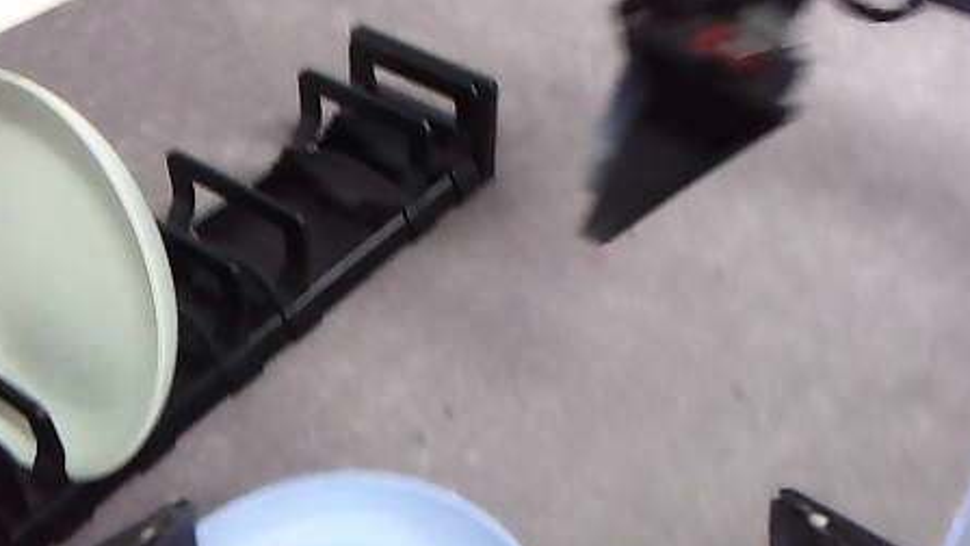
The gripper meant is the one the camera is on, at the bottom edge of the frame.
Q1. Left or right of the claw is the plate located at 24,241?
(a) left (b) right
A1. a

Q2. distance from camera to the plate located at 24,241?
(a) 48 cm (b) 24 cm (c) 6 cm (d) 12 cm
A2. a

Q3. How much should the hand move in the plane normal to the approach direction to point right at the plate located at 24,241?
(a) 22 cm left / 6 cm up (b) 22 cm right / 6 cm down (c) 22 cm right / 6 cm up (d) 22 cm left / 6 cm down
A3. d

